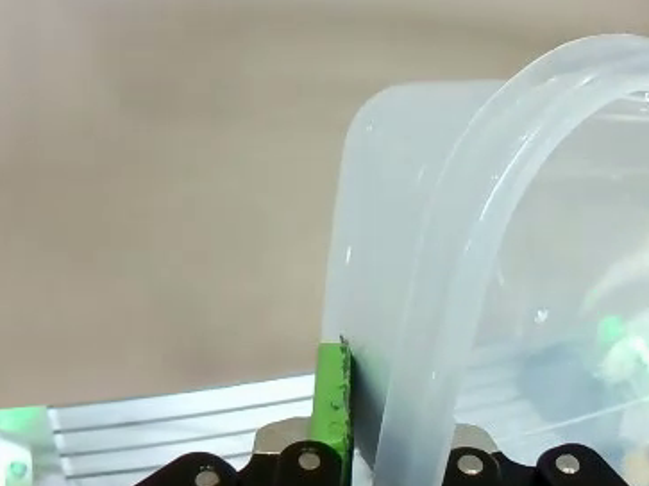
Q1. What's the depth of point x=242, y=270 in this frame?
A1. 37.5 cm

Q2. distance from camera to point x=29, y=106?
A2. 29.7 cm

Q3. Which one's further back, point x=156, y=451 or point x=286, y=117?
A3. Point x=156, y=451

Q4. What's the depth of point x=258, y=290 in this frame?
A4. 38.3 cm

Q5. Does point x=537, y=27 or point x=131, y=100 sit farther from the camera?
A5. Point x=537, y=27

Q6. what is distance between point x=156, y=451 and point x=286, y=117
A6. 38.5 cm

